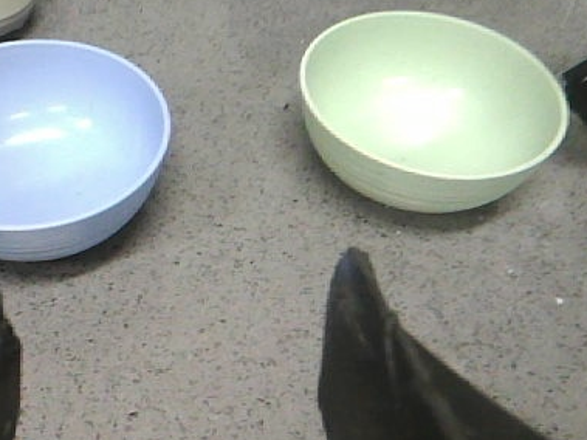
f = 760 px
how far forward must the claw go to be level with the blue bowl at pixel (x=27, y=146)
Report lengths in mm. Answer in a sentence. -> Looking down the gripper's axis, the fingertips are behind the blue bowl at pixel (x=27, y=146) by 299mm.
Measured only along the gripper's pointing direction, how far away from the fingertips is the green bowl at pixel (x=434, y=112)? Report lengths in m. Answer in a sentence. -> The remaining forward travel before the fingers are even with the green bowl at pixel (x=434, y=112) is 0.340m.
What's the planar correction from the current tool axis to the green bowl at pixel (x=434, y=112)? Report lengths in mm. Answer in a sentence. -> The sideways and vertical offset from the gripper's axis to the green bowl at pixel (x=434, y=112) is 153mm right and 49mm down.
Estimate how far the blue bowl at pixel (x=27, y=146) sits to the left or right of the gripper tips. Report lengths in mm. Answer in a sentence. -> Measured left/right from the fingertips, the blue bowl at pixel (x=27, y=146) sits 81mm left.
